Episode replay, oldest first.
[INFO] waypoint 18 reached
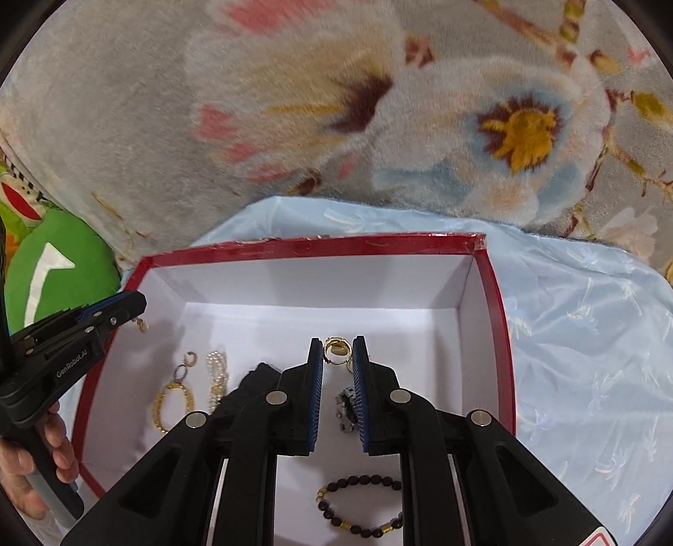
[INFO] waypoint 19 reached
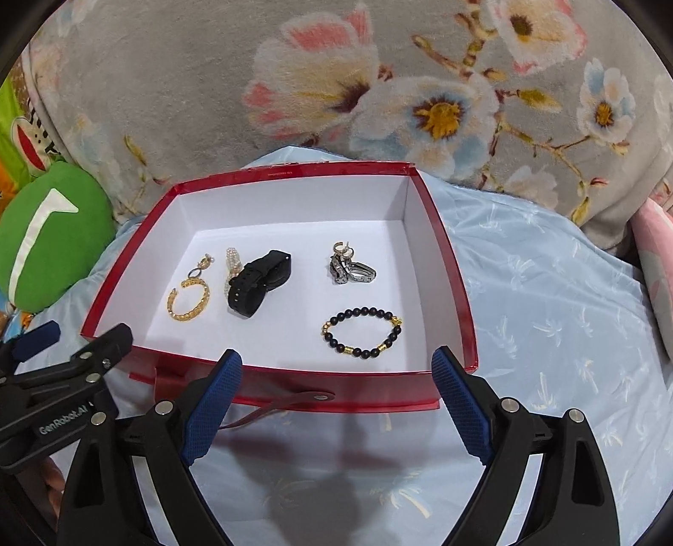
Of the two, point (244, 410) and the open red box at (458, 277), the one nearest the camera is the open red box at (458, 277).
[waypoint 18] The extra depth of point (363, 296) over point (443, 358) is 2.9 cm.
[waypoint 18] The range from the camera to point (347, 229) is 20.9 cm.
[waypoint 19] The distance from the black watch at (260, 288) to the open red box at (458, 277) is 19.0 cm.
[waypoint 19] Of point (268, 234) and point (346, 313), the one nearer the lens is point (346, 313).
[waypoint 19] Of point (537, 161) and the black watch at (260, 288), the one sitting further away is point (537, 161).
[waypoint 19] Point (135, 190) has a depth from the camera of 37.9 cm.
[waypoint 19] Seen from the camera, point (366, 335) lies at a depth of 24.4 cm.
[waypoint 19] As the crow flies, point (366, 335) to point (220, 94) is 35.3 cm.
